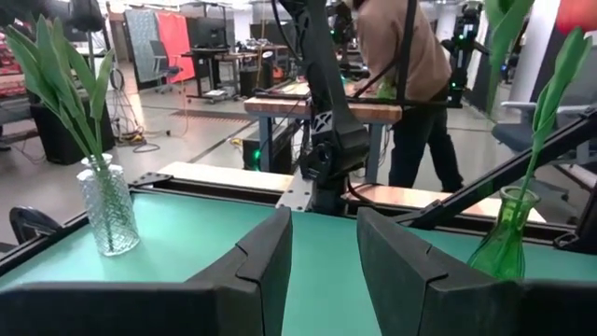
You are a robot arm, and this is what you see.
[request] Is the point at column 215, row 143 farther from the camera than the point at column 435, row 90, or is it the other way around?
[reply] The point at column 215, row 143
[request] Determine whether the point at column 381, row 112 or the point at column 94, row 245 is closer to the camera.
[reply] The point at column 94, row 245
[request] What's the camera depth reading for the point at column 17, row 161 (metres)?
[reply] 3.01 metres
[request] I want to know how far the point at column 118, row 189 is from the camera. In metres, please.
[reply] 0.40 metres
